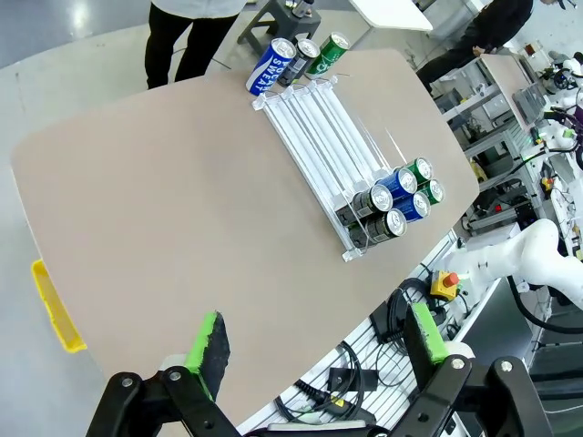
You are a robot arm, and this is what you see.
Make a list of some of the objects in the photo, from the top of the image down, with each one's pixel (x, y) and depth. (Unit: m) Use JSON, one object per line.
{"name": "black stool", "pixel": [286, 25], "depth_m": 1.621}
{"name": "green soda can", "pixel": [337, 44], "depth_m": 0.648}
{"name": "black soda can", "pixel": [307, 51], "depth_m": 0.613}
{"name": "blue soda can", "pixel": [280, 52], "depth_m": 0.559}
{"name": "green soda can", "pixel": [422, 168], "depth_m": 0.635}
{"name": "blue soda can", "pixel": [402, 183], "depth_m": 0.590}
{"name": "green soda can", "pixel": [434, 190], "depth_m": 0.635}
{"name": "black soda can", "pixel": [377, 198], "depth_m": 0.572}
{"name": "blue soda can", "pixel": [416, 207], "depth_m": 0.595}
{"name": "white table", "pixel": [149, 213], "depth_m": 0.502}
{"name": "black soda can", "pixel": [392, 224], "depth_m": 0.573}
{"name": "red emergency stop button", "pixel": [452, 279], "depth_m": 0.884}

